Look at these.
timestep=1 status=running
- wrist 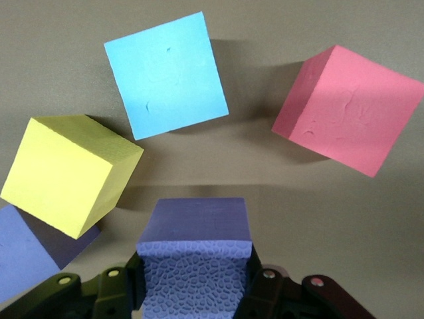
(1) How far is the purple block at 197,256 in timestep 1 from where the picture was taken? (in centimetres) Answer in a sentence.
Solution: As far as I can tell, the purple block at 197,256 in timestep 1 is 13.1 cm from the camera.
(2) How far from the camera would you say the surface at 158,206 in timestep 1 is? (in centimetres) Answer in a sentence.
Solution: The depth of the surface at 158,206 in timestep 1 is 17.6 cm.
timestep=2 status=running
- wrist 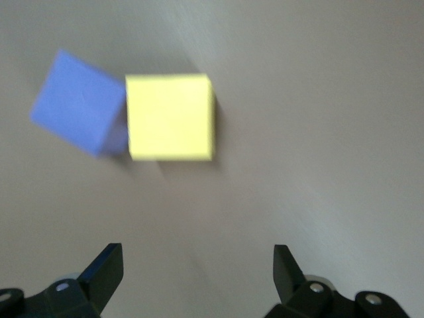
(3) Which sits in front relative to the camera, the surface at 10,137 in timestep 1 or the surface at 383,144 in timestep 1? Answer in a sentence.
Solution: Of the two, the surface at 10,137 in timestep 1 and the surface at 383,144 in timestep 1, the one nearest the camera is the surface at 383,144 in timestep 1.
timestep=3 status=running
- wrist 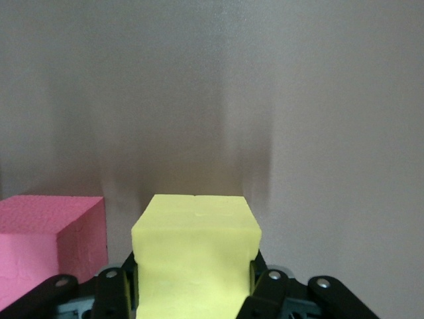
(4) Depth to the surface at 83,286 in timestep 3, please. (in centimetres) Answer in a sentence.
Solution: Measured from the camera, the surface at 83,286 in timestep 3 is 11.3 cm away.
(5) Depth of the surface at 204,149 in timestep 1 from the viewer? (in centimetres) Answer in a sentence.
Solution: The surface at 204,149 in timestep 1 is at a depth of 22.0 cm.
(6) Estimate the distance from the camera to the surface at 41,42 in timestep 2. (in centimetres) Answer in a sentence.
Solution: Along the camera's viewing axis, the surface at 41,42 in timestep 2 is 25.0 cm out.
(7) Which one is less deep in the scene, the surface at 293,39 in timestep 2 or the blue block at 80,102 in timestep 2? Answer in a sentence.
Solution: Measured from the camera, the closer of the surface at 293,39 in timestep 2 and the blue block at 80,102 in timestep 2 is the blue block at 80,102 in timestep 2.
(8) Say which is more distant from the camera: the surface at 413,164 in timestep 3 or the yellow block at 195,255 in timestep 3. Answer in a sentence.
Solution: Between the surface at 413,164 in timestep 3 and the yellow block at 195,255 in timestep 3, the object deeper in the scene is the surface at 413,164 in timestep 3.
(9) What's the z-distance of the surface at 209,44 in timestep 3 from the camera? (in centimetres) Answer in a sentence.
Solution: Along the camera's viewing axis, the surface at 209,44 in timestep 3 is 16.4 cm out.
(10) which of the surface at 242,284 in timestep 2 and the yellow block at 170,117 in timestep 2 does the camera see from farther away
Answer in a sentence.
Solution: Of the surface at 242,284 in timestep 2 and the yellow block at 170,117 in timestep 2, the more distant from the viewpoint is the surface at 242,284 in timestep 2.
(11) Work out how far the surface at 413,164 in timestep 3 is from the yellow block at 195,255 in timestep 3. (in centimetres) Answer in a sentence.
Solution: The vector from the surface at 413,164 in timestep 3 to the yellow block at 195,255 in timestep 3 has a length of 17.0 cm.
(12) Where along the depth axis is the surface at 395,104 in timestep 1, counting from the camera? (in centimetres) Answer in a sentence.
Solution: Relative to the camera, the surface at 395,104 in timestep 1 sits at a depth of 14.8 cm.
